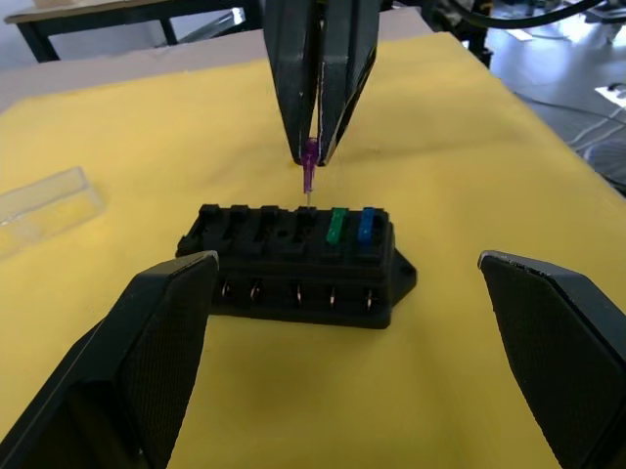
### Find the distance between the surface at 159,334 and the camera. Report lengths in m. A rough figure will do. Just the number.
0.07

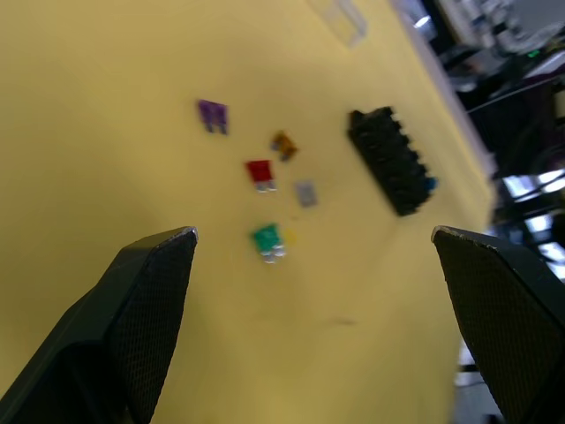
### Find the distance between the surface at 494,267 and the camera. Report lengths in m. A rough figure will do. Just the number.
0.07

